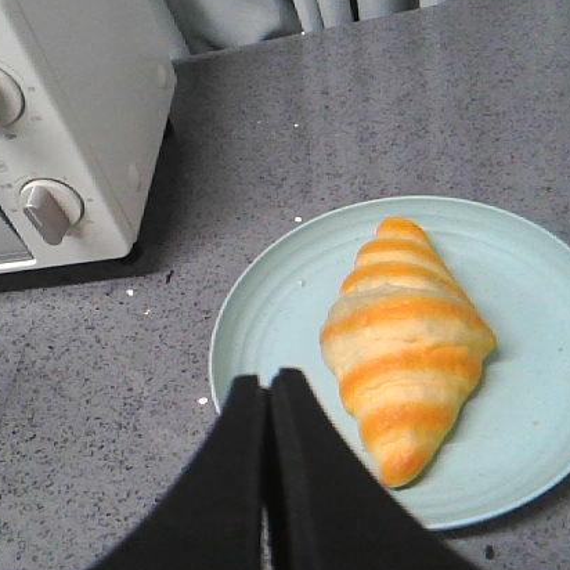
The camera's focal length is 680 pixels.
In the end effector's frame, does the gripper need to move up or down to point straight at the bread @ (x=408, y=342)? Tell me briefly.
You'd move down.
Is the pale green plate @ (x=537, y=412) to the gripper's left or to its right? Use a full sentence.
Relative to my fingers, the pale green plate @ (x=537, y=412) is on my right.
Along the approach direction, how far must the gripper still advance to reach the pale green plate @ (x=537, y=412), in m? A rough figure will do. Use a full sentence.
The approach depth from the fingertips to the pale green plate @ (x=537, y=412) is about 0.17 m.
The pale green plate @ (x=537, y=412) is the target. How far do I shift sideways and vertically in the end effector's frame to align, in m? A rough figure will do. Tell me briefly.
It's 0.12 m right and 0.12 m down.
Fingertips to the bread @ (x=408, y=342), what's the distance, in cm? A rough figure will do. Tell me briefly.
The bread @ (x=408, y=342) sits 21 cm from the gripper's fingertips.
